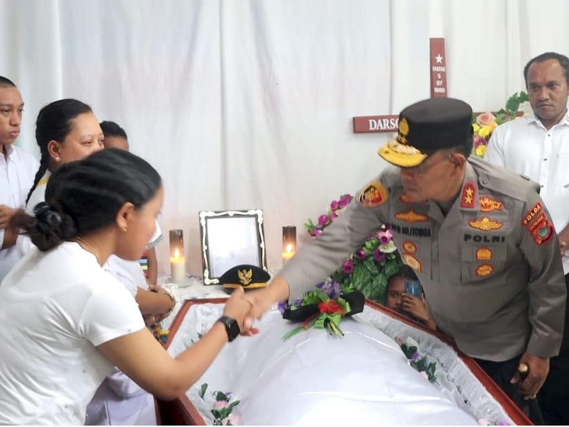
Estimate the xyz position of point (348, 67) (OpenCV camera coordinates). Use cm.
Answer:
(38, -87, 351)

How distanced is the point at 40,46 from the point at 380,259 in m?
2.16

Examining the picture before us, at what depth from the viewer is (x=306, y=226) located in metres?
3.47

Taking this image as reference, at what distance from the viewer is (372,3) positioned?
3.47m

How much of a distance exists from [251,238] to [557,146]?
1.67 metres

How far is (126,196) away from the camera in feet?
4.02

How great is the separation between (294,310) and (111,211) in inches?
43.0

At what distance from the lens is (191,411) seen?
5.80 feet

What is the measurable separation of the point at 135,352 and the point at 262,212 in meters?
2.32

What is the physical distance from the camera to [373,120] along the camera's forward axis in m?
3.53

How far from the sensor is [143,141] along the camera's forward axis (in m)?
3.41

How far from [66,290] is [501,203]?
1.26 m

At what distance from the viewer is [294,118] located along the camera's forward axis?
11.5 feet

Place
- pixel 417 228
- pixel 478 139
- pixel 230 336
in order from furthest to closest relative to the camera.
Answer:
1. pixel 478 139
2. pixel 417 228
3. pixel 230 336

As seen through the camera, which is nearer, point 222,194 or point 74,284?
point 74,284

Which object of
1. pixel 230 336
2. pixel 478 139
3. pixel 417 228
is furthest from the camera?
pixel 478 139

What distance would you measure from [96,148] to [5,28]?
171 centimetres

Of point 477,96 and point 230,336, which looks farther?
point 477,96

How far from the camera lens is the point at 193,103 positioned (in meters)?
3.42

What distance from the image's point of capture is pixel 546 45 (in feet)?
11.7

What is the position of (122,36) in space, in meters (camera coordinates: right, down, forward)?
(-0.91, -1.00, 3.33)

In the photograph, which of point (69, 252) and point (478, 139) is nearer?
point (69, 252)

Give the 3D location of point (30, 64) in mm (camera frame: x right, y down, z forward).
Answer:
(-1389, -817, 3237)
